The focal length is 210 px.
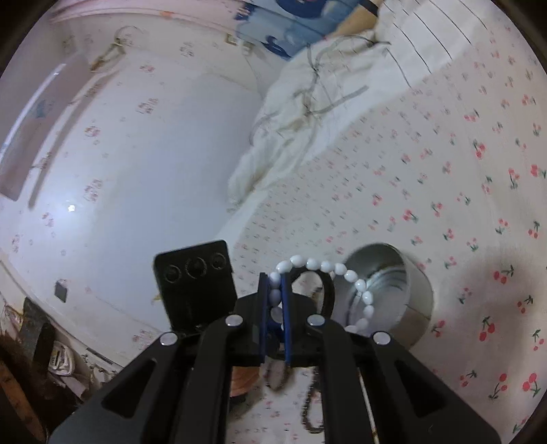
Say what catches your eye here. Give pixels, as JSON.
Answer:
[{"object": "white bead bracelet", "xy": [326, 266]}]

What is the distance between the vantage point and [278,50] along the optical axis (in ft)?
1.979

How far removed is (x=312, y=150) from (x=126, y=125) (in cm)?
85.0

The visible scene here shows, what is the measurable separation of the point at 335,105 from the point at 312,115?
11.1cm

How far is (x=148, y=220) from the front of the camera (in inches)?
28.37

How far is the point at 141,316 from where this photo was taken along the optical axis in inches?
26.57

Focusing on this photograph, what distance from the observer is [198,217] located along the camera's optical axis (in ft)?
2.534

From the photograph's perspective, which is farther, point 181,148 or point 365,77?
point 181,148

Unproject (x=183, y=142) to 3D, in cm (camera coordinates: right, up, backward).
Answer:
(-37.9, 36.9, -77.5)

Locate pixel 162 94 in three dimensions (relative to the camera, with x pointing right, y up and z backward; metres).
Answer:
(-0.538, 0.662, -0.764)

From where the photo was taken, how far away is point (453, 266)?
0.375 feet

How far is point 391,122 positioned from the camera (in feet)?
0.809

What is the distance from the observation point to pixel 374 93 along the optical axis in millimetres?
300

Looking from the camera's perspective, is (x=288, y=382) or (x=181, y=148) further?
(x=181, y=148)

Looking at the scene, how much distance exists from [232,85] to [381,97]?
2.750 ft

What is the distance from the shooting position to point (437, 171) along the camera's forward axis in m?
0.147

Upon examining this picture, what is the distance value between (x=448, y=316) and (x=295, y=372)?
0.195 meters

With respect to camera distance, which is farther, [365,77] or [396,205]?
[365,77]
